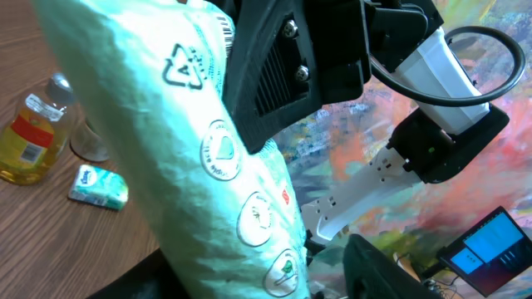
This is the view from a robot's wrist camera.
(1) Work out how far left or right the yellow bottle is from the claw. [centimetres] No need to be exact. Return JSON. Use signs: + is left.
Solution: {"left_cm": 27}
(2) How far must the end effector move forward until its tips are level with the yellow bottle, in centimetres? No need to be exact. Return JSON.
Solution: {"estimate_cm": 22}
